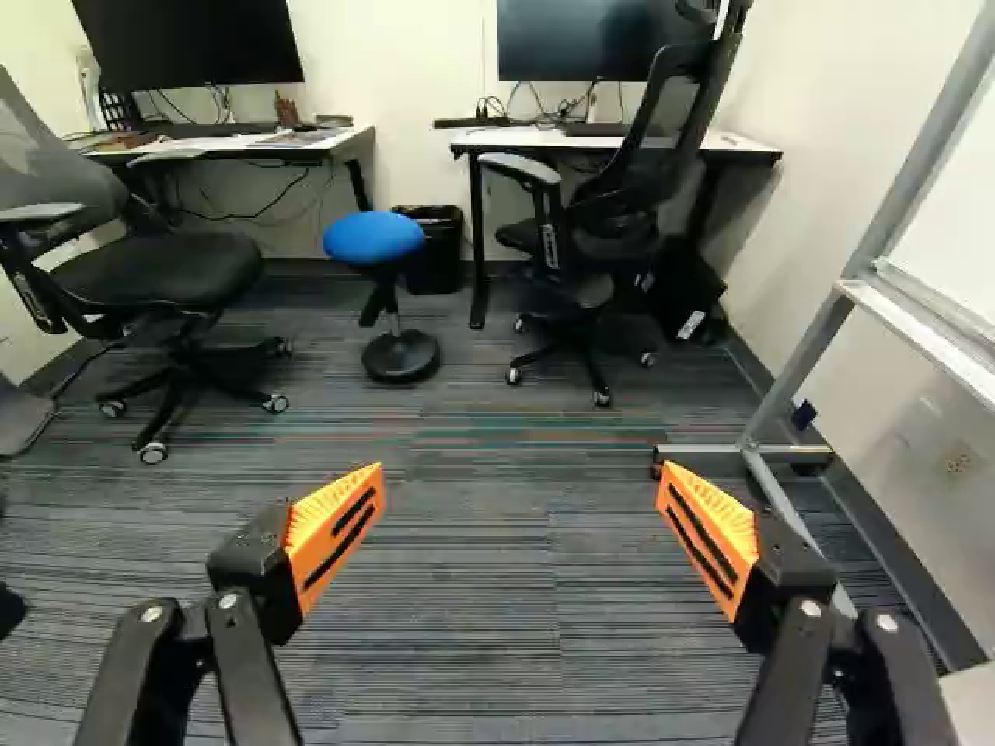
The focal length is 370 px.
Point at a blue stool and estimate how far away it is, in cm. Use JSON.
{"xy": [375, 241], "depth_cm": 112.4}
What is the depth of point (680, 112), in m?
0.905
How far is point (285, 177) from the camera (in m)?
1.913
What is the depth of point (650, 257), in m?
1.209
